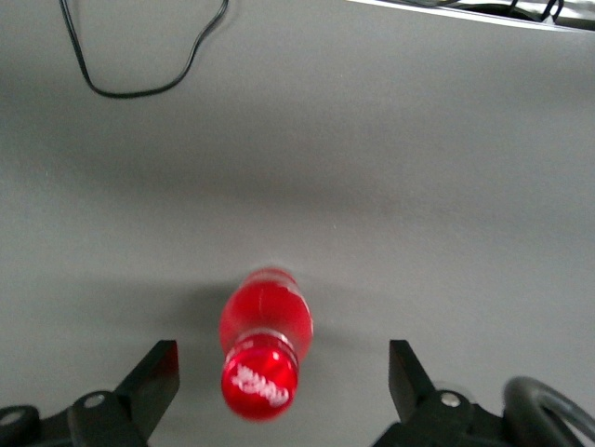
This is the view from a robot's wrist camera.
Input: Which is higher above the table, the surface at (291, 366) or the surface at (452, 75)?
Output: The surface at (291, 366).
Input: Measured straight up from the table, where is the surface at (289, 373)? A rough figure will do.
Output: 0.18m.
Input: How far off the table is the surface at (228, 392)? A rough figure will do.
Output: 0.18m.
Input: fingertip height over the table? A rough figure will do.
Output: 0.14m.
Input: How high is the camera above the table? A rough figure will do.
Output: 0.30m.
